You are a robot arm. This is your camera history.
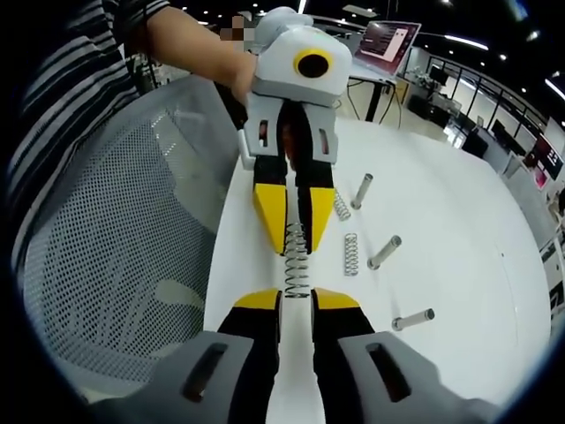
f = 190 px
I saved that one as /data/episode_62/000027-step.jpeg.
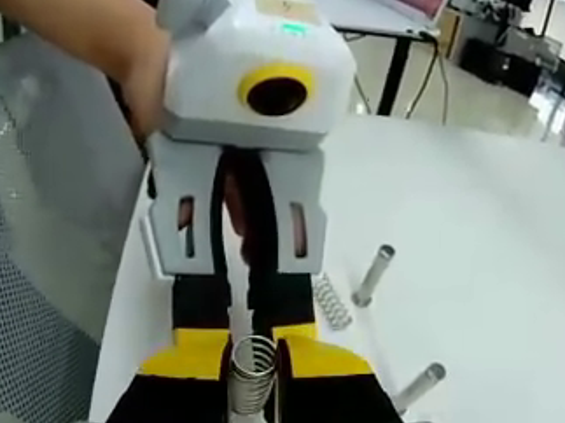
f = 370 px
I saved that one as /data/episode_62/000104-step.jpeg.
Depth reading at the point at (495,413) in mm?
About 217 mm
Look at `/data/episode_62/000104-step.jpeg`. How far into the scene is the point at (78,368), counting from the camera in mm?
About 223 mm
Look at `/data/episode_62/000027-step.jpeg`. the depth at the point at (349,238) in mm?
About 227 mm
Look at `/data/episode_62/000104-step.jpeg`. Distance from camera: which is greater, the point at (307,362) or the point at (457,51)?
The point at (457,51)
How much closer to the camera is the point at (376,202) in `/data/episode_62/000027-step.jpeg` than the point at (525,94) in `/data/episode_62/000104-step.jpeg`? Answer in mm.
3874 mm
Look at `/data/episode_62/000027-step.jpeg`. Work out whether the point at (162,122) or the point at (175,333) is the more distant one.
The point at (162,122)
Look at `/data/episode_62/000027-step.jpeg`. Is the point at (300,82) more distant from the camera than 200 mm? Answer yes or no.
No
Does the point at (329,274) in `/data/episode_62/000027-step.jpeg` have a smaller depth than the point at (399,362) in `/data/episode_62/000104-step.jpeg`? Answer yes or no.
Yes
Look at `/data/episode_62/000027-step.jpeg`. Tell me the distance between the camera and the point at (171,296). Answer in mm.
About 167 mm
